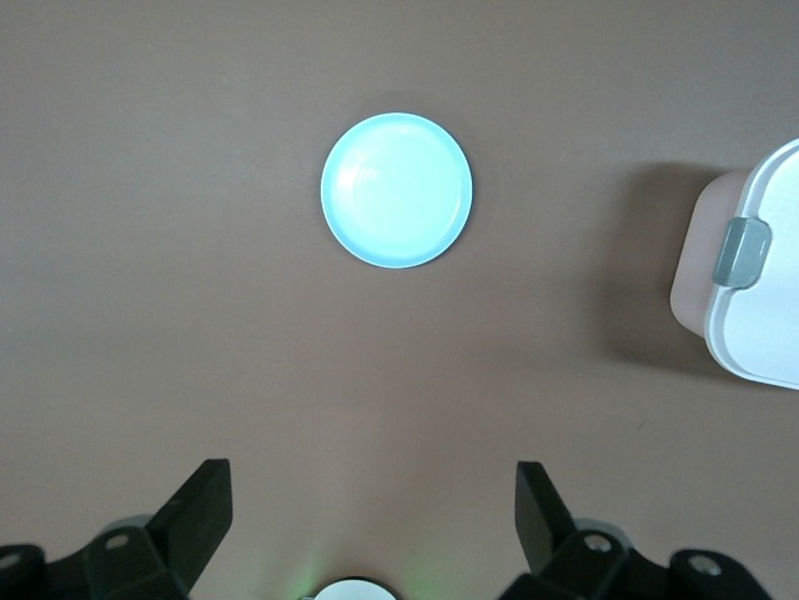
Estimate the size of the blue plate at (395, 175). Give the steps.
Physical size ≈ 18.4 cm
Edges: (396, 114), (396, 268)
Apparent size = 268 − 114 = 154 px
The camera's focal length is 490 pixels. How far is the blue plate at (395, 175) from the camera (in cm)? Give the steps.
Distance from the camera = focal length × physical size ÷ apparent size = 490 × 18.4 ÷ 154 = 58.5 cm
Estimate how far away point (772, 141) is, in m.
0.573
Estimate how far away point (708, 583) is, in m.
0.091
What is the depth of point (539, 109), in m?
0.580
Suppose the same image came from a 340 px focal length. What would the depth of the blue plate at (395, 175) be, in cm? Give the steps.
Distance from the camera = focal length × physical size ÷ apparent size = 340 × 18.4 ÷ 154 = 40.6 cm
